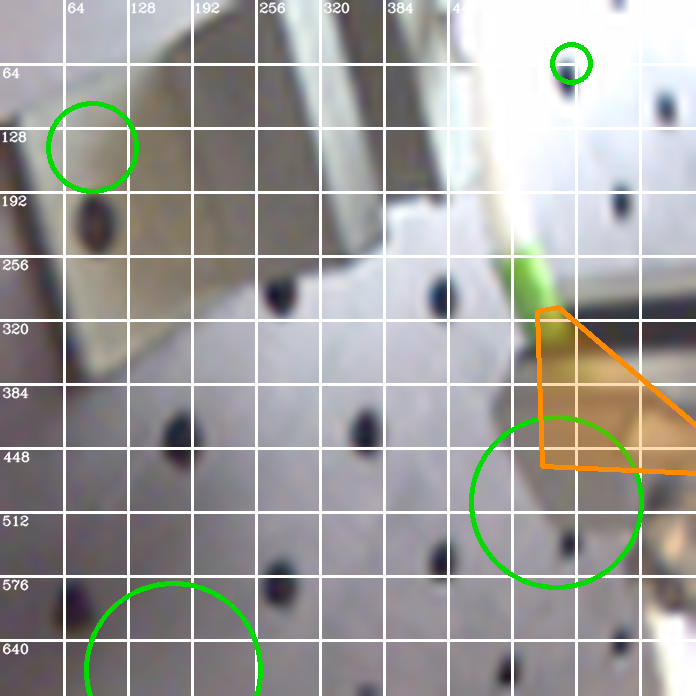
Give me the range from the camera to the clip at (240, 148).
5.8 in
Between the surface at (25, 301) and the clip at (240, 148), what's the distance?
1.3 in
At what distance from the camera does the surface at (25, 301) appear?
5.5 in
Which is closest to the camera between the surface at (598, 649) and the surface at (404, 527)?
the surface at (404, 527)
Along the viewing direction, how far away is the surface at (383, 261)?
7.0 in
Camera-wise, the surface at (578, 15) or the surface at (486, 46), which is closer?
the surface at (486, 46)
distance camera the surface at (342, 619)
6.8 in
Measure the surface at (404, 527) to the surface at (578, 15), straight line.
3.5 in
